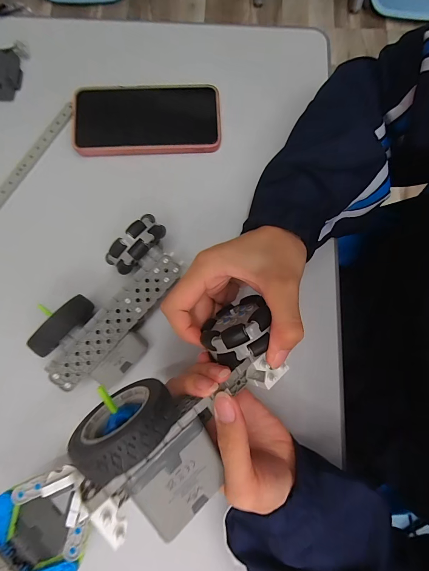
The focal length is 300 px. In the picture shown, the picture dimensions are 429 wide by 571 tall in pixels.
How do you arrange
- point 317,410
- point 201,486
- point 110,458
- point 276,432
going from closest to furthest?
point 110,458, point 201,486, point 276,432, point 317,410

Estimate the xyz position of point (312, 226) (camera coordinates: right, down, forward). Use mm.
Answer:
(75, -45, 228)

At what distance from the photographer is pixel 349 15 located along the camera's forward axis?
1.097m

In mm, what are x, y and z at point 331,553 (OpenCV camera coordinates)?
(82, 189, 210)

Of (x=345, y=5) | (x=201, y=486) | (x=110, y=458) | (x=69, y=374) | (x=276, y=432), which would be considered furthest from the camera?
(x=345, y=5)

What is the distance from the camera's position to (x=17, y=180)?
334 mm

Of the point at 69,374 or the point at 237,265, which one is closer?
the point at 237,265

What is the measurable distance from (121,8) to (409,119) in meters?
1.276

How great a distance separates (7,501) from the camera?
0.218 metres

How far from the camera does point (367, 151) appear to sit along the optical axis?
260 mm

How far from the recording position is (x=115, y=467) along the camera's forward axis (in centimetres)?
14.9

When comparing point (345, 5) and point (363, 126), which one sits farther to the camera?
point (345, 5)

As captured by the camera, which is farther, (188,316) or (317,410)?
(317,410)

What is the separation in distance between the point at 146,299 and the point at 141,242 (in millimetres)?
52

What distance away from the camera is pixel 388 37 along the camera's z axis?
44.35 inches

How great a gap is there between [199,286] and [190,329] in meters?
0.034

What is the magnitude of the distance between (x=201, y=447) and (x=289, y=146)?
10.59 inches

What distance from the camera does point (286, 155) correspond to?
0.280 m

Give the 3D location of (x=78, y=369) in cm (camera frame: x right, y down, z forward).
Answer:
(-12.1, 7.4, 26.4)

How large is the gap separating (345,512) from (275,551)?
59mm

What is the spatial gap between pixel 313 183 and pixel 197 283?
126 mm

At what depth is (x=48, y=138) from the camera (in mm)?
343

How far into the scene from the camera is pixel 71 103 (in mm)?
346
